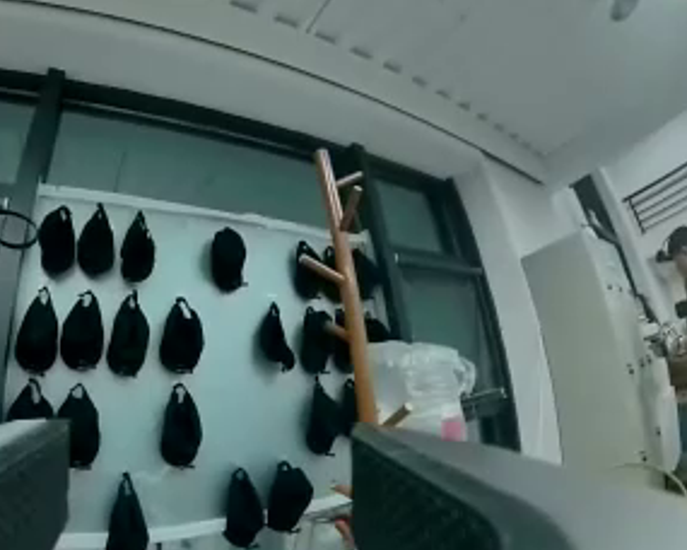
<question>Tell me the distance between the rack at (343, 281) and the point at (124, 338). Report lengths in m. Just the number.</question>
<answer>0.78</answer>
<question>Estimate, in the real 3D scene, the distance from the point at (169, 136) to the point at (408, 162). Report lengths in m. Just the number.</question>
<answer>1.57</answer>
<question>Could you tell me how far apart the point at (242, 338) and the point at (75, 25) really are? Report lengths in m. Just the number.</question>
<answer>1.41</answer>
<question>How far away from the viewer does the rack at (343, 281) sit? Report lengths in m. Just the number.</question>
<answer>0.69</answer>
